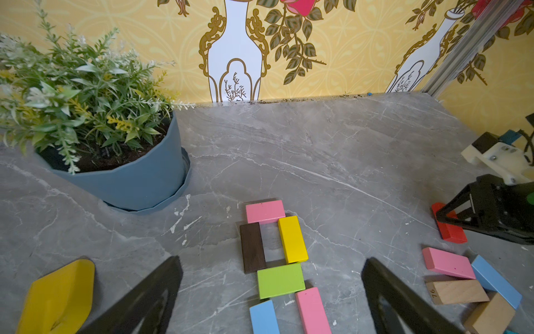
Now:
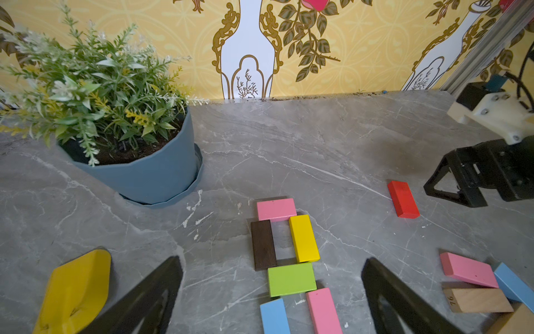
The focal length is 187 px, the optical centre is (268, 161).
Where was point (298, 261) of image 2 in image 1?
[287, 262]
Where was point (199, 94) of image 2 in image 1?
[186, 97]
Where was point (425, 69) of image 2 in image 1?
[407, 72]
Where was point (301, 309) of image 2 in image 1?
[291, 309]
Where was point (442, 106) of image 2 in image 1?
[423, 107]
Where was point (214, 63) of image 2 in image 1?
[201, 66]
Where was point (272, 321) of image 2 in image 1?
[261, 323]
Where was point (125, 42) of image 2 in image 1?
[106, 47]
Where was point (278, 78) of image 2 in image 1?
[266, 81]
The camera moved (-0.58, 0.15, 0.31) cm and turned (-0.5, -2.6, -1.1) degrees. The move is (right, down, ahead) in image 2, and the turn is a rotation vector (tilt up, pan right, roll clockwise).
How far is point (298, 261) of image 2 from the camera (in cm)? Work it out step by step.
Match in image 1: (287, 262)
Lens distortion: small, but non-square pixels can throw off triangulation
Depth ≈ 25.8 cm
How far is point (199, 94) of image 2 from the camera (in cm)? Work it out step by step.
Match in image 1: (186, 97)
Lens distortion: small
Corrected for the turn = (186, 97) rotated by (0.5, 2.6, 1.1) degrees = (197, 95)
Disparity in x = 197 − 199 = -2 px, too small to triangulate
Depth ≈ 45.9 cm
